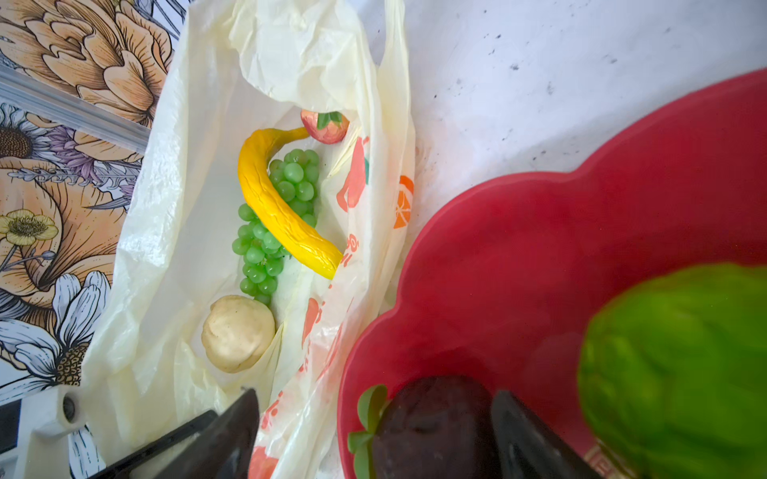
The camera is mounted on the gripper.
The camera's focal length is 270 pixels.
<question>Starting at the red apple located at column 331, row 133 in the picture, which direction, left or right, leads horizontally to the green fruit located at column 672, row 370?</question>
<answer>Right.</answer>
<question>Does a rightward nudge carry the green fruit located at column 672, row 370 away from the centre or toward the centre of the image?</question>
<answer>Away from the centre.</answer>
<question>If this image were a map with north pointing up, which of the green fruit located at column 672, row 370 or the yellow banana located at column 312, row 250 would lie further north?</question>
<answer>The yellow banana.</answer>
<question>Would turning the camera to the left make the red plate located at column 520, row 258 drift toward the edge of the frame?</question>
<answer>Yes.</answer>
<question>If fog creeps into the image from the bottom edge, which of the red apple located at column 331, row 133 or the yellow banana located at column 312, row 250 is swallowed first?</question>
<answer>The yellow banana.</answer>
